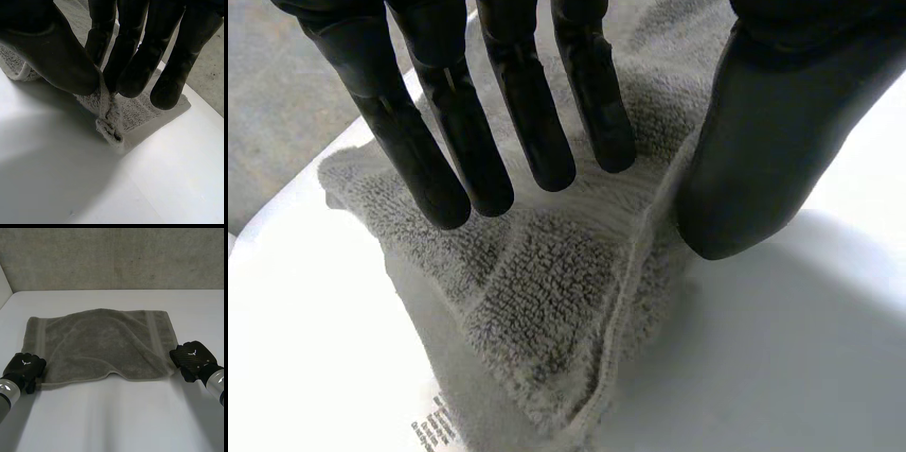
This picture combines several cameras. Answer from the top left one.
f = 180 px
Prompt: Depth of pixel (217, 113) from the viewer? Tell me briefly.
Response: The estimated depth of pixel (217, 113) from the camera is 58.8 cm.

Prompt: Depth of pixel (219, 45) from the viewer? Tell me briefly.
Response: The estimated depth of pixel (219, 45) from the camera is 57.3 cm.

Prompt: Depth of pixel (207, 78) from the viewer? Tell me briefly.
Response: The estimated depth of pixel (207, 78) from the camera is 60.7 cm.

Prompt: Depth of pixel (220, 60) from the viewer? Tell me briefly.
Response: The estimated depth of pixel (220, 60) from the camera is 57.8 cm.

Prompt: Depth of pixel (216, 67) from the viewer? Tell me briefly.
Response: The estimated depth of pixel (216, 67) from the camera is 58.7 cm.

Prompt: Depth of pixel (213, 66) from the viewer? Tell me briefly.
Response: The estimated depth of pixel (213, 66) from the camera is 59.1 cm.

